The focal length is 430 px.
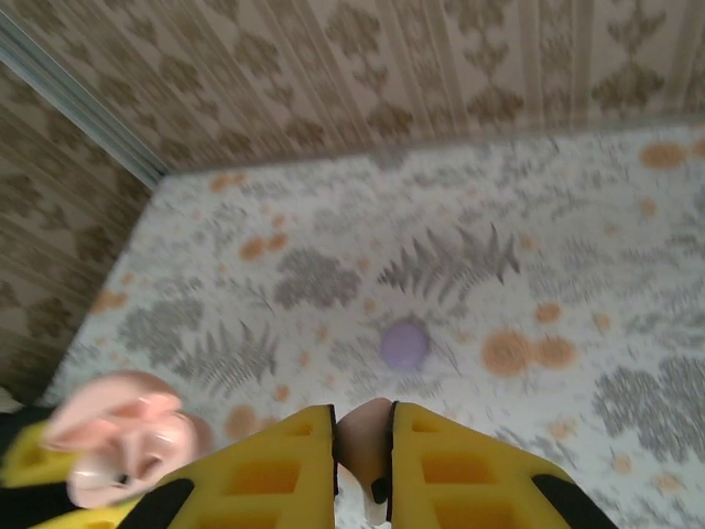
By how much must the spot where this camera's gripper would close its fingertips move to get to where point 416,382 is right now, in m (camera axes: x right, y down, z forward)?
(0.059, 0.080, 0.327)

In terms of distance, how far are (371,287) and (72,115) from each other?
597mm

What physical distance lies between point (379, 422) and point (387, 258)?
1.380 feet

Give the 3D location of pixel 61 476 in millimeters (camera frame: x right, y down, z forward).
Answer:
(-109, 78, 157)

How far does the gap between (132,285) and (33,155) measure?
0.254 metres

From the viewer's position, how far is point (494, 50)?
0.473 m

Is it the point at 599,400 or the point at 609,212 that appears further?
the point at 609,212

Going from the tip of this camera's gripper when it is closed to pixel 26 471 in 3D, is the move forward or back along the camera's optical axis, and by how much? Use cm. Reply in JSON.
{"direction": "forward", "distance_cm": 6.1}

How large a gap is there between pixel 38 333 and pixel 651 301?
0.823 metres

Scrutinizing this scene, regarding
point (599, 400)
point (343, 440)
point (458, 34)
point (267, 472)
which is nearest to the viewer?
point (267, 472)

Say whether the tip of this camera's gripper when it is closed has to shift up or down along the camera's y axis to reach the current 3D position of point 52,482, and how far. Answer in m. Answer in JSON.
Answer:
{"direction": "down", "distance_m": 0.045}

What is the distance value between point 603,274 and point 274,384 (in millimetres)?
356

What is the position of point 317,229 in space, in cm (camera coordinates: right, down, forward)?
(-5.1, -4.6, 57.7)

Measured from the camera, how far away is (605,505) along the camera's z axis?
1.042 feet

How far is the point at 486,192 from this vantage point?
503 millimetres

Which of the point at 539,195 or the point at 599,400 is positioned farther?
the point at 539,195

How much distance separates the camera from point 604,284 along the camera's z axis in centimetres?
39.9

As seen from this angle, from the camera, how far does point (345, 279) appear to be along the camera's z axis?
1.700 feet

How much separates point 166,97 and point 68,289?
1.175 ft

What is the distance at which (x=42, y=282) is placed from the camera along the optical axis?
2.224 ft

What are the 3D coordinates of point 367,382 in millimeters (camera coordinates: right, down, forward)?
(12, 121, 439)

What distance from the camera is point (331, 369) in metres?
0.463

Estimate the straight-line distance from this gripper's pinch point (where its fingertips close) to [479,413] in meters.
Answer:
0.326

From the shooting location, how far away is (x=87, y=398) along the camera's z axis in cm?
14.5

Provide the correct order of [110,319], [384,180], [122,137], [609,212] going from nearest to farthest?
1. [609,212]
2. [384,180]
3. [110,319]
4. [122,137]

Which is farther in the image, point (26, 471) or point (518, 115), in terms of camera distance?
point (518, 115)

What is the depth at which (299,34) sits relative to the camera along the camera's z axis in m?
0.517
